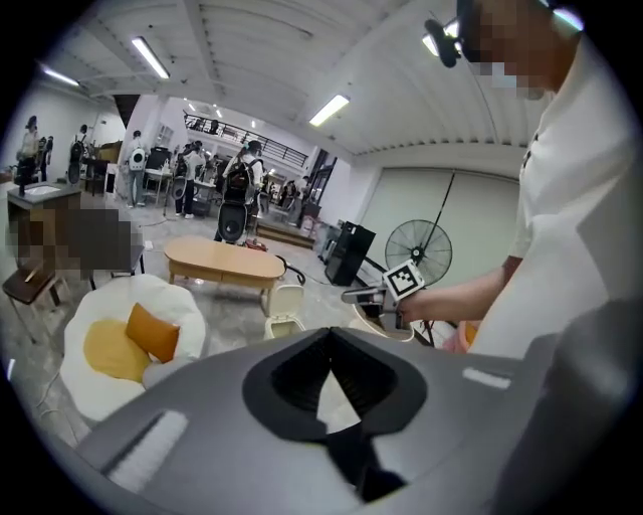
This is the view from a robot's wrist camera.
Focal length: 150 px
What is the distance between the camera and the bin at (283, 308), in metres? Digits only.
0.84
What's nearer the camera in this picture, point (228, 142) or point (407, 297)?
point (407, 297)
Would you say point (314, 155) is behind point (423, 183), depth-wise, from the camera's view? Yes or no?
Yes
